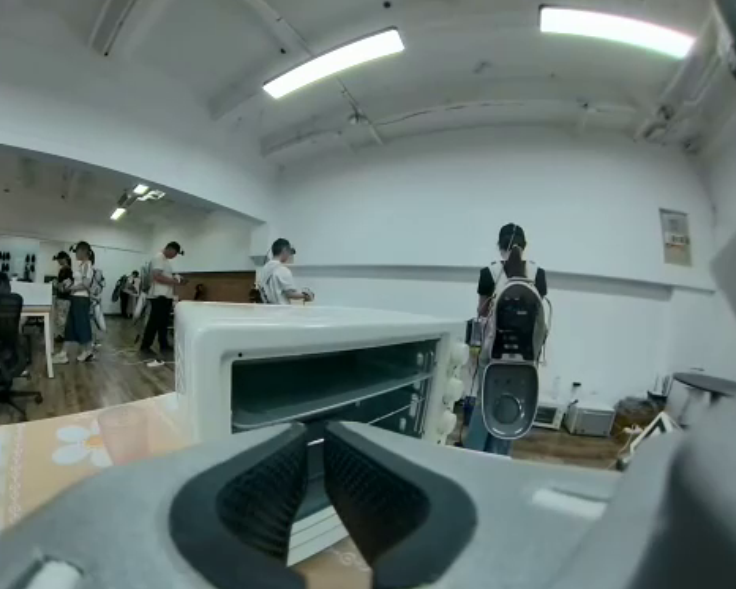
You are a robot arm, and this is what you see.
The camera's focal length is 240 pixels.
<question>Tell me how far into the scene the point at [326, 169] sits, measured from the camera. In metres, please. Number only.</question>
<answer>3.13</answer>
<question>Tell me how far into the scene the point at [302, 264] sits, measured from the camera. In metres, please. Number only.</question>
<answer>3.26</answer>
<question>Tell me how far into the scene the point at [392, 300] sits, measured from the camera. In metres, please. Number only.</question>
<answer>2.85</answer>
<question>Tell me how far into the scene the point at [304, 283] sits, measured from the camera. In metres, please. Number only.</question>
<answer>3.36</answer>
